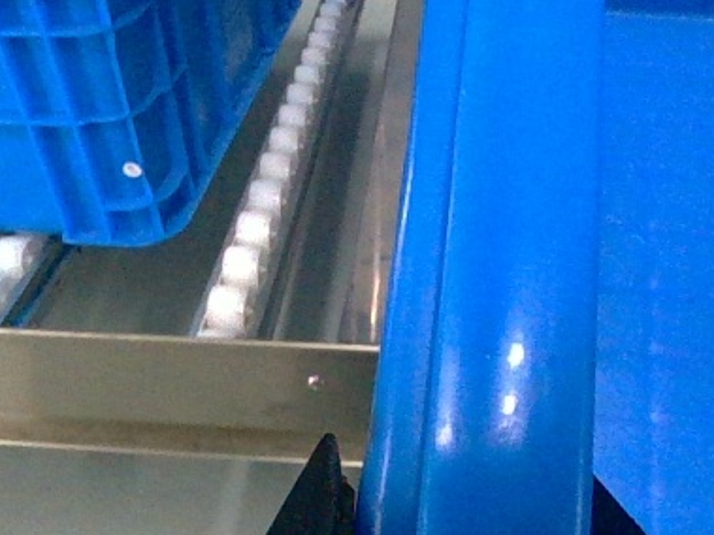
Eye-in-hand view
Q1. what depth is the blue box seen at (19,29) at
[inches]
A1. 14 inches

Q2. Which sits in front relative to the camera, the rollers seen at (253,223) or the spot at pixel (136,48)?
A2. The spot at pixel (136,48)

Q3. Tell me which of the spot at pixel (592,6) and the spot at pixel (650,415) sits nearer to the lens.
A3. The spot at pixel (592,6)

